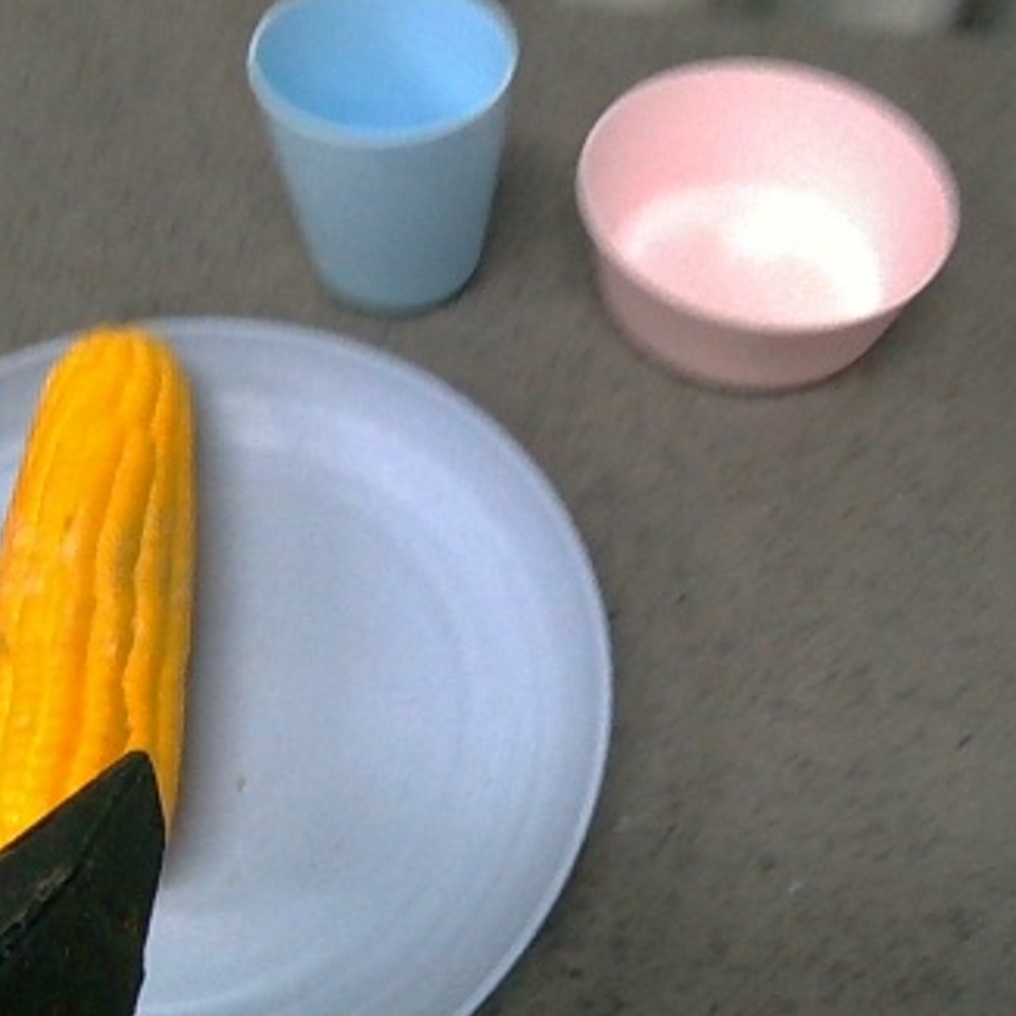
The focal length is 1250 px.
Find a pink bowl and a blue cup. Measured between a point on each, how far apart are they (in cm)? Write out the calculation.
Pink bowl: pixel (768, 204), depth ~ 44.1 cm
Blue cup: pixel (378, 63), depth ~ 39.3 cm
Difference across the image ~ 13.6 cm
Depth difference = 44.1 - 39.3 = 4.8 cm
Distance = sqrt(difference across the image**2 + depth difference**2) = sqrt(13.6**2 + 4.8**2) = 14.4 cm
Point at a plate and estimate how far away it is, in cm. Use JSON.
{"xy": [400, 687], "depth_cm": 33.1}
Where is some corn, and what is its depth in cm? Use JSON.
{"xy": [82, 649], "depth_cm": 28.3}
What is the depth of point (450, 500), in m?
0.354
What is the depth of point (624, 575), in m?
0.361
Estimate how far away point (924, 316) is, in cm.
42.5
